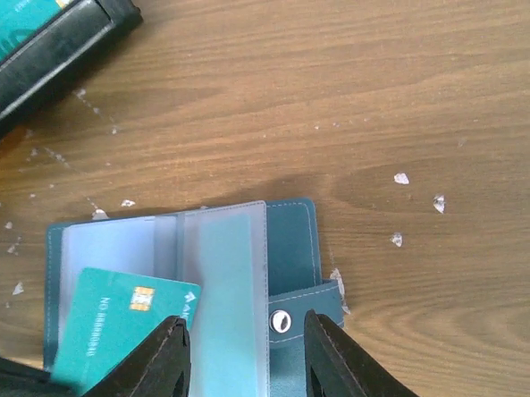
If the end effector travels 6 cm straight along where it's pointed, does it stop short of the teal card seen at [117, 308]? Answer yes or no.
No.
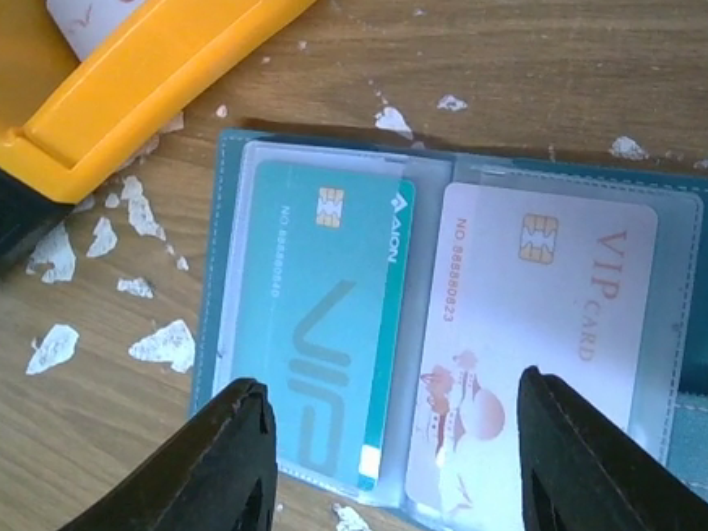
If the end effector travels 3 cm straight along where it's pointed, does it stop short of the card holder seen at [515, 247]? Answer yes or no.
Yes.
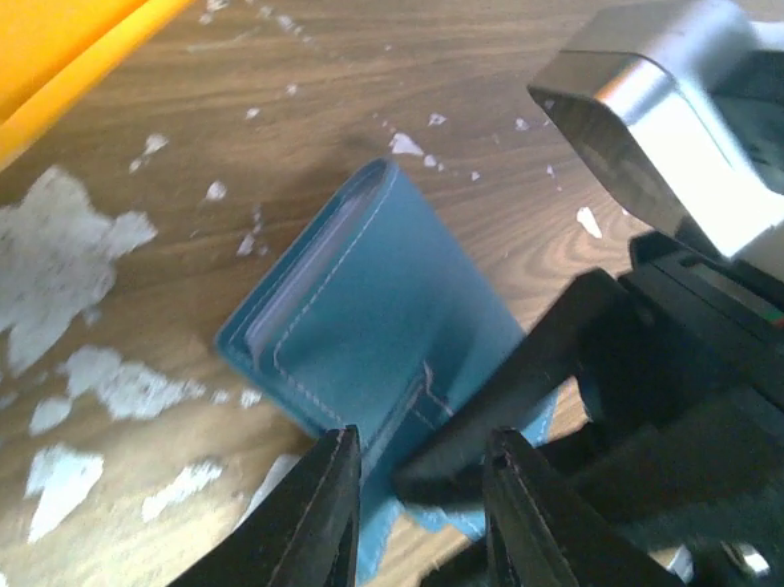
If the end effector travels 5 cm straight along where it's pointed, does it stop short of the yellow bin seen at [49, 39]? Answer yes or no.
No.
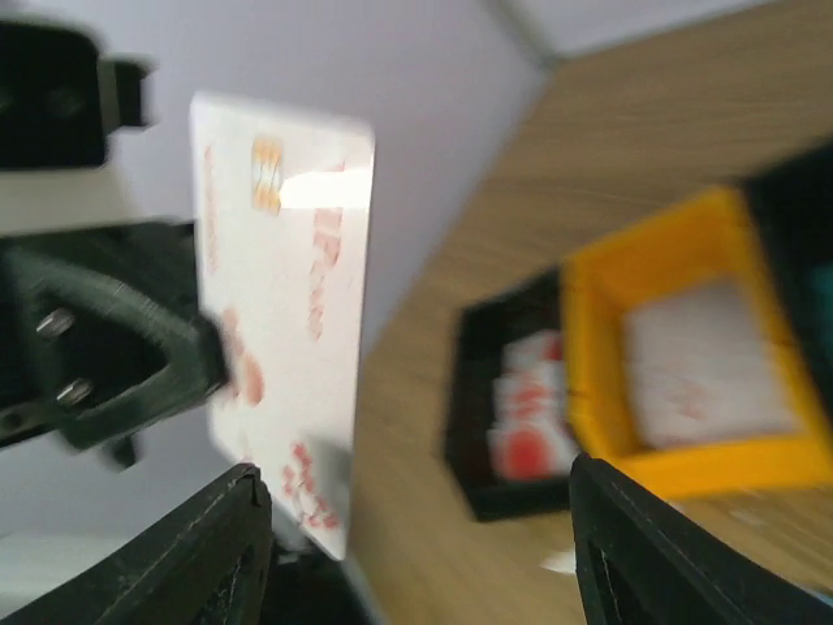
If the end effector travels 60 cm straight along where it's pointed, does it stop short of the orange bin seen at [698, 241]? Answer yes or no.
No.
